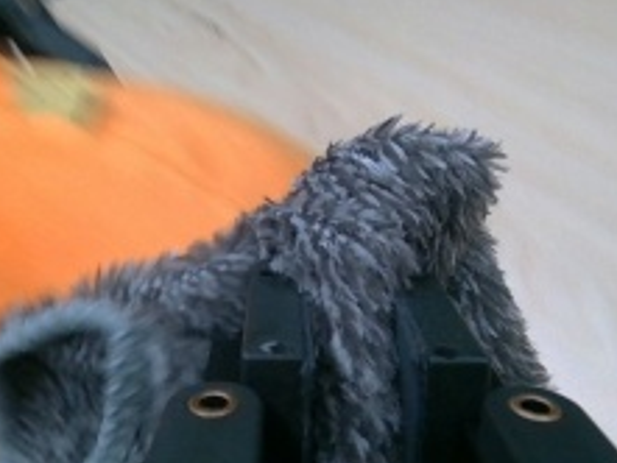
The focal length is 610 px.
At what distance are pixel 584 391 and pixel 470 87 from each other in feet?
0.604

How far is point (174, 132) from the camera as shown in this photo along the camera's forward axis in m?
0.126

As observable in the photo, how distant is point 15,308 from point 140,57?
33.4cm

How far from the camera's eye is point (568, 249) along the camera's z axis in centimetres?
23.3

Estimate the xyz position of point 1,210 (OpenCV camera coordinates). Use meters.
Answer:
(-0.060, -0.004, 0.116)

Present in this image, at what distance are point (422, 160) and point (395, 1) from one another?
353 millimetres

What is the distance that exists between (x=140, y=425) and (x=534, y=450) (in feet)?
0.175

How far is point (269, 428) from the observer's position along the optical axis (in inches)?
2.79

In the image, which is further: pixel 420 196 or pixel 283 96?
pixel 283 96

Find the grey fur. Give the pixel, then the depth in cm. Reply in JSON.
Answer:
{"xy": [386, 191], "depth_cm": 9.5}

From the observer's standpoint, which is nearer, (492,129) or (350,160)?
(350,160)

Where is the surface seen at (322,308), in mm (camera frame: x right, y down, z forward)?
(2, 11, 86)

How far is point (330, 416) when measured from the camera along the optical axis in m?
0.079

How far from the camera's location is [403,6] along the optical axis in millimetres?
407

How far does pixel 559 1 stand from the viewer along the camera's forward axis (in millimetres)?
382

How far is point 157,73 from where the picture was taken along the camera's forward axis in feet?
1.268

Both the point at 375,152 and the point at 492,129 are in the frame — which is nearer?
the point at 375,152

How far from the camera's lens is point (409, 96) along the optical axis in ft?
1.073
